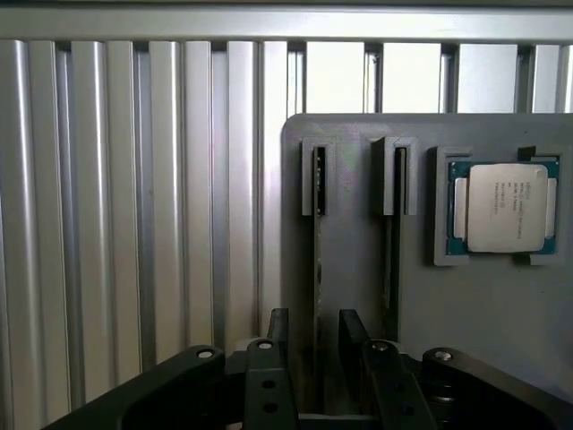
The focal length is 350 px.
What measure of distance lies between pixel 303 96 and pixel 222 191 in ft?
0.215

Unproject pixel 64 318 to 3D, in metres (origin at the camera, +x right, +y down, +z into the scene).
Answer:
(-0.121, 0.054, 0.191)

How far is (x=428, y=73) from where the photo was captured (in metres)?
0.182

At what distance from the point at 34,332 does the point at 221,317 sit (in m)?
0.103

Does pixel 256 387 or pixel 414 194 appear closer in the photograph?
pixel 256 387

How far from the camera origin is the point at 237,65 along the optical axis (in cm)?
18.3

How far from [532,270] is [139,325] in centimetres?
21.1

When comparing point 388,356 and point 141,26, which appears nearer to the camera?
point 388,356

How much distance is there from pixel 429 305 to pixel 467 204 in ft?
0.183

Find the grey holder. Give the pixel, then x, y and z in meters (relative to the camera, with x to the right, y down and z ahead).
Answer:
(359, 225), at (0.038, 0.003, 0.180)

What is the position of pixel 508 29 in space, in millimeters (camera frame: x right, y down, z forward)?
(115, -98, 180)

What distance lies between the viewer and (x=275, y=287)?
7.43 inches

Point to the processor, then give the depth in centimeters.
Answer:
(506, 208), 16.5 centimeters

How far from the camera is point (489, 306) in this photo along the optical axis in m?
0.183

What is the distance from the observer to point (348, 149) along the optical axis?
17.7 centimetres

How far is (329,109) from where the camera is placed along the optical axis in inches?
7.20

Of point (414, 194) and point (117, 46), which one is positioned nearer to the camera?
point (414, 194)

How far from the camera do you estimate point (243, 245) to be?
0.620 feet

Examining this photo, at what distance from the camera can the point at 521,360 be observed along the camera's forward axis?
0.186 m
